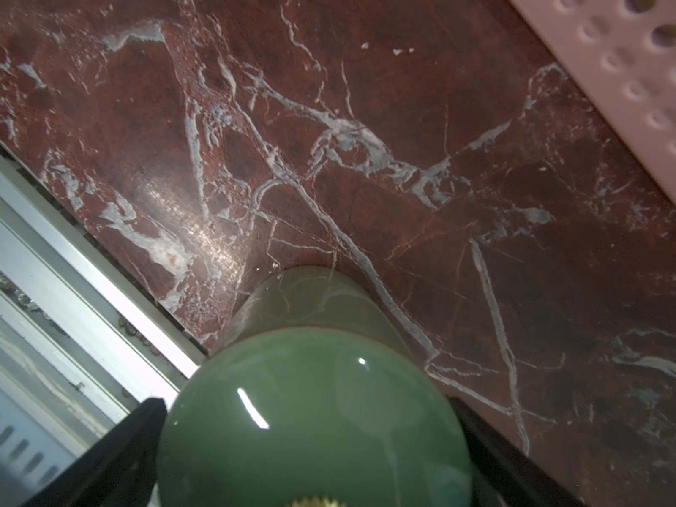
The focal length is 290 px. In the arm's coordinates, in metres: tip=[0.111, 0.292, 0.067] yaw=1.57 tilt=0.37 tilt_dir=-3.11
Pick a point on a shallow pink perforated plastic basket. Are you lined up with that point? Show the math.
Shallow pink perforated plastic basket: at (632, 48)
Where the gripper would land: (301, 412)
Gap right in the image ~ 0.119 m
Gap up in the image ~ 0.119 m
Image right, in the arm's axes = (cos(yaw), sin(yaw)) = (cos(1.57), sin(1.57)) = (0.001, 1.000)
Image up, in the arm's axes = (-sin(yaw), cos(yaw)) = (-1.000, 0.001)
Move = gap right * image right + gap up * image up = 0.119 * (0.001, 1.000) + 0.119 * (-1.000, 0.001) = (-0.119, 0.119) m
Goal = tip + move = (0.111, 0.292) + (-0.119, 0.119) = (-0.008, 0.411) m
Length of the move = sqrt((-0.119)**2 + 0.119**2) = 0.168 m
Lined up (within 0.02 m)? 0.168 >= 0.02, so no
